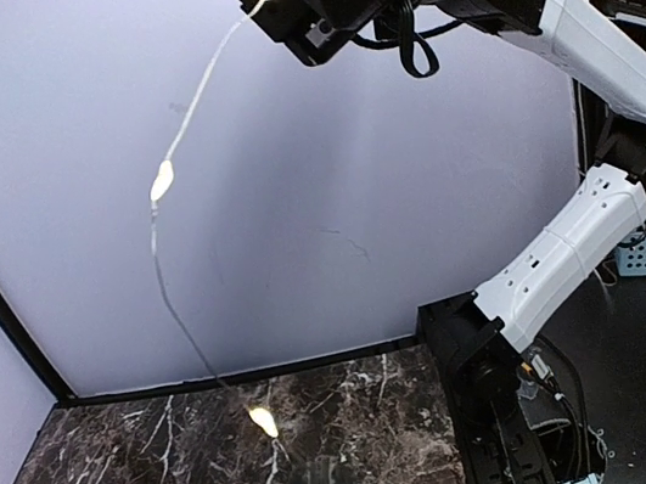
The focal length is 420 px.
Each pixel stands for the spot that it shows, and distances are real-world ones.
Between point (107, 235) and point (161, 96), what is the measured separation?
0.743 ft

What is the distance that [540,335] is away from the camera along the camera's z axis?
1.581 feet

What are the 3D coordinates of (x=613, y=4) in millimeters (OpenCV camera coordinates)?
(337, -278, 348)

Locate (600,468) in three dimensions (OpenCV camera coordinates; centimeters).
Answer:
(27.9, 22.1, 30.8)

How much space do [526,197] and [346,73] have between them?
0.990ft

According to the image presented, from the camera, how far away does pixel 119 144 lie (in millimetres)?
501

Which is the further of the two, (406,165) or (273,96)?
(406,165)

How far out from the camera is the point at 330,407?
0.505 metres

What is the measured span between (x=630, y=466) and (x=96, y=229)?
29.00 inches

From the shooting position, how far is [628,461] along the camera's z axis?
0.982 ft

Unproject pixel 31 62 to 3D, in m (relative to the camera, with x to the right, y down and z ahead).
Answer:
(-0.396, -0.251, 0.438)

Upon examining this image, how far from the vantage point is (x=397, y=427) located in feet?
1.470

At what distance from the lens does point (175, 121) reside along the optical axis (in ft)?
1.608

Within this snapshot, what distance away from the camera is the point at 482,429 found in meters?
0.396

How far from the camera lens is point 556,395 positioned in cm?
38.2

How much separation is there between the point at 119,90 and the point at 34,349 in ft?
1.779

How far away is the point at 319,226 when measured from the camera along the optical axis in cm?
56.1

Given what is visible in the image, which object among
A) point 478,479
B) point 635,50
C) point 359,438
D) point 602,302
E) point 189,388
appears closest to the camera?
point 635,50

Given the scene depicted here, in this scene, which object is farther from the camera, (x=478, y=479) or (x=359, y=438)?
(x=359, y=438)

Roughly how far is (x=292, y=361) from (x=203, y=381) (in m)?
0.158

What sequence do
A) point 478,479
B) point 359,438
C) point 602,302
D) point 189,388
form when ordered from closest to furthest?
point 478,479 < point 359,438 < point 602,302 < point 189,388

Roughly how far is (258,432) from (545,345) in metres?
0.387

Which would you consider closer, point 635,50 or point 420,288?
point 635,50
